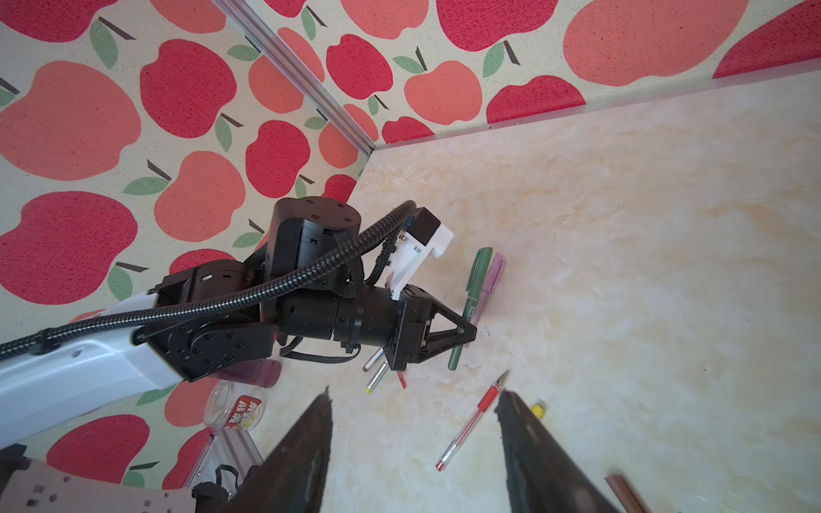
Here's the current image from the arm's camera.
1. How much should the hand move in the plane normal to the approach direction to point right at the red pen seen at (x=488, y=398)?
92 millimeters right and 223 millimeters down
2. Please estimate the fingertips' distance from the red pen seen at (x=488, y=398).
about 293 millimeters
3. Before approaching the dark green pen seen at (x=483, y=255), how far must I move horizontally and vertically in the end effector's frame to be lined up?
84 millimeters right and 75 millimeters down
